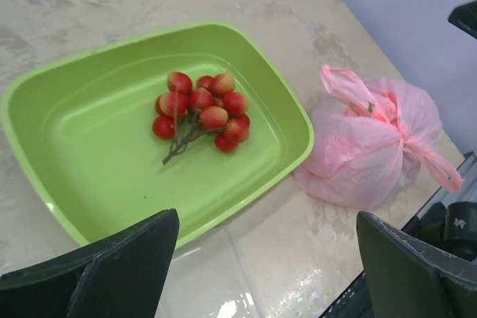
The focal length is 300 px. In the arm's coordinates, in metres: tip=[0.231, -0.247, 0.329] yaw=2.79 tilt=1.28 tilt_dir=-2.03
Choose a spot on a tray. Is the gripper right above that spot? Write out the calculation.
Tray: pixel (77, 106)
Going straight down, the gripper lands at: (198, 272)
Gap right in the picture ≈ -0.198 m
Gap up in the picture ≈ 0.216 m
Picture right, in the arm's axes = (cos(yaw), sin(yaw)) = (cos(2.79), sin(2.79)) = (-0.939, 0.344)
Picture up, in the arm's axes = (-sin(yaw), cos(yaw)) = (-0.344, -0.939)
Move = gap right × picture right + gap up × picture up = -0.198 × (-0.939, 0.344) + 0.216 × (-0.344, -0.939) = (0.112, -0.271) m
Goal = tip + move = (0.231, -0.247) + (0.112, -0.271) = (0.343, -0.518) m
Distance to move = √(0.112² + (-0.271)²) = 0.293 m
Lined up (within 0.02 m)? 0.293 ≥ 0.02, so no
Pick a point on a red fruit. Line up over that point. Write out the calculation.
Red fruit: pixel (180, 85)
Going straight down, the gripper lands at: (198, 272)
Gap right in the picture ≈ -0.063 m
Gap up in the picture ≈ 0.253 m
Picture right, in the arm's axes = (cos(yaw), sin(yaw)) = (cos(2.79), sin(2.79)) = (-0.939, 0.344)
Picture up, in the arm's axes = (-sin(yaw), cos(yaw)) = (-0.344, -0.939)
Move = gap right × picture right + gap up × picture up = -0.063 × (-0.939, 0.344) + 0.253 × (-0.344, -0.939) = (-0.028, -0.259) m
Goal = tip + move = (0.231, -0.247) + (-0.028, -0.259) = (0.203, -0.506) m
Distance to move = √((-0.028)² + (-0.259)²) = 0.261 m
Lined up before the move (within 0.02 m)? 0.261 ≥ 0.02, so no
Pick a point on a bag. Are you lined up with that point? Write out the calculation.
Bag: pixel (376, 131)
Going straight down, the gripper lands at: (198, 272)
Gap right in the picture ≈ 0.229 m
Gap up in the picture ≈ 0.201 m
Picture right, in the arm's axes = (cos(yaw), sin(yaw)) = (cos(2.79), sin(2.79)) = (-0.939, 0.344)
Picture up, in the arm's axes = (-sin(yaw), cos(yaw)) = (-0.344, -0.939)
Move = gap right × picture right + gap up × picture up = 0.229 × (-0.939, 0.344) + 0.201 × (-0.344, -0.939) = (-0.284, -0.110) m
Goal = tip + move = (0.231, -0.247) + (-0.284, -0.110) = (-0.053, -0.357) m
Distance to move = √((-0.284)² + (-0.110)²) = 0.305 m
Lined up (within 0.02 m)? 0.305 ≥ 0.02, so no
